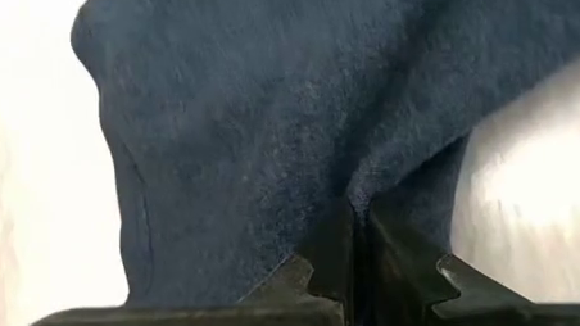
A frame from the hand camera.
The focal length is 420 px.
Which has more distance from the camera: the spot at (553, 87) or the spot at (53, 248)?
The spot at (53, 248)
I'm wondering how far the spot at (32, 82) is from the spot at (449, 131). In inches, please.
9.7 inches
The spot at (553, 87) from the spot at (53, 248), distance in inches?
9.1 inches
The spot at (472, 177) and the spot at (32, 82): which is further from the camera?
The spot at (32, 82)
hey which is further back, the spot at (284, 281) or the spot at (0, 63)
The spot at (0, 63)
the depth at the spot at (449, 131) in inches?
4.4 inches
